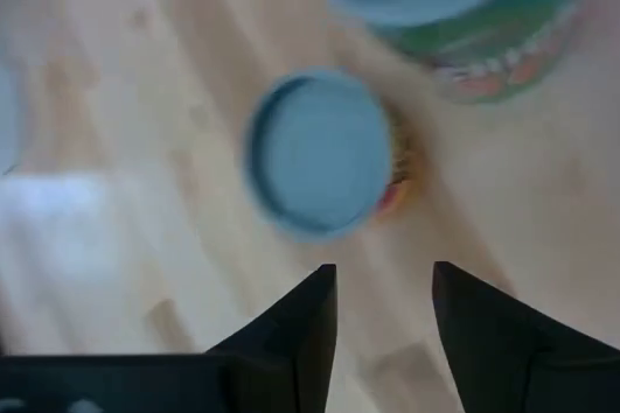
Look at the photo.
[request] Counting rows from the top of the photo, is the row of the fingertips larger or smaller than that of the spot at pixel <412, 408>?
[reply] smaller
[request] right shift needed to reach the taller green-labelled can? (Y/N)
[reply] Y
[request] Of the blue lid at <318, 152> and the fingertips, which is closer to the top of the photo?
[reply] the blue lid at <318, 152>
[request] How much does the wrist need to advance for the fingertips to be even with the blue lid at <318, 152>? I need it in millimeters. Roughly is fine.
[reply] 52 mm
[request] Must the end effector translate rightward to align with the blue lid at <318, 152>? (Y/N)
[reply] N
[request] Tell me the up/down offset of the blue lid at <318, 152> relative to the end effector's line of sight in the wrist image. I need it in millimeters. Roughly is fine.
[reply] up by 27 mm
